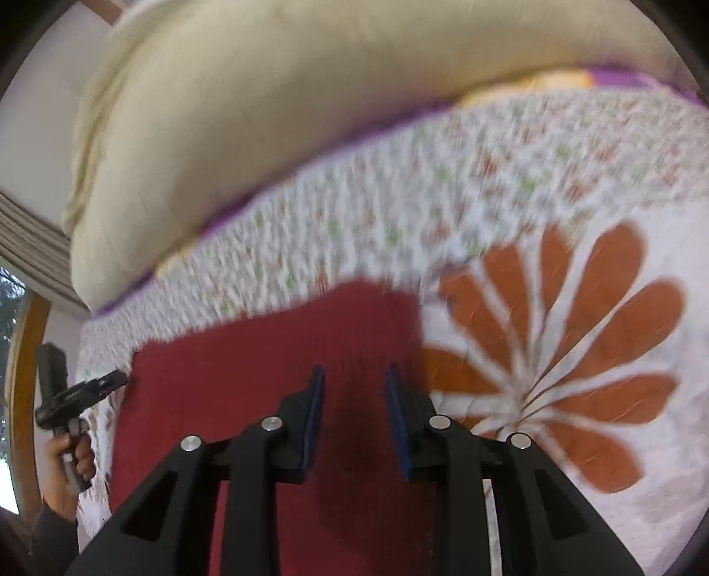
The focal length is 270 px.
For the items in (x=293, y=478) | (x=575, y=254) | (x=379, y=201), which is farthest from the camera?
(x=379, y=201)

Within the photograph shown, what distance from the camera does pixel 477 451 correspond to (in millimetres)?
64

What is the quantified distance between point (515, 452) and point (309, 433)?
0.216 feet

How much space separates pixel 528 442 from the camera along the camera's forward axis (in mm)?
63

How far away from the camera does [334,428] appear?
157mm

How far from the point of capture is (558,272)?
0.358ft

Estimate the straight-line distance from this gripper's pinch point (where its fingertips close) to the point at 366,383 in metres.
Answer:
0.034

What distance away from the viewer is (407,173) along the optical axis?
19.9cm

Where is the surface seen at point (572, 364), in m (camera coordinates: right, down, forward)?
(0.102, 0.029, 0.094)

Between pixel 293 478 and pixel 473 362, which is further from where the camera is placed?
pixel 473 362

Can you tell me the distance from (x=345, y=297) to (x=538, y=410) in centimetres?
14.4

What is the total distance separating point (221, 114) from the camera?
0.683 feet

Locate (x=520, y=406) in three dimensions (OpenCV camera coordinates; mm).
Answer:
(81, 50, 106)

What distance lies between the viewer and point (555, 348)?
102 millimetres

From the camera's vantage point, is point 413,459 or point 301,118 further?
point 301,118

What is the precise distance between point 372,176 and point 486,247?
0.126 m

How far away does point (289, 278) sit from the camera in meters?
0.237

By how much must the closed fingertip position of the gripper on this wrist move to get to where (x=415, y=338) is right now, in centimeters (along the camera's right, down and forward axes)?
(3.5, -1.5, 2.7)

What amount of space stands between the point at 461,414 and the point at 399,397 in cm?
5.3

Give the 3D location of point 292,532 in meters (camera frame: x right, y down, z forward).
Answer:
(-0.041, 0.154, 0.130)

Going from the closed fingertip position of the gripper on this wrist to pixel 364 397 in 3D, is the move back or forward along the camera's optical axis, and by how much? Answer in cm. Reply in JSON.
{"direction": "forward", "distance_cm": 2.9}

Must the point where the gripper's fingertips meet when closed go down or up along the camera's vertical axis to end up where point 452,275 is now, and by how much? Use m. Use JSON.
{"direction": "up", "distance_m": 0.052}

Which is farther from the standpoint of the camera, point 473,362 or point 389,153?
point 389,153

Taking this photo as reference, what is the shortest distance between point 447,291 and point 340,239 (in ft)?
0.337

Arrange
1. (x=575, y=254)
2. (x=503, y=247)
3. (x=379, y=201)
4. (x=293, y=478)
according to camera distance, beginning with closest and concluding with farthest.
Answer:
1. (x=293, y=478)
2. (x=575, y=254)
3. (x=503, y=247)
4. (x=379, y=201)

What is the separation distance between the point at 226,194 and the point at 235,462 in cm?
34.1

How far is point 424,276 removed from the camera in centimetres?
16.5
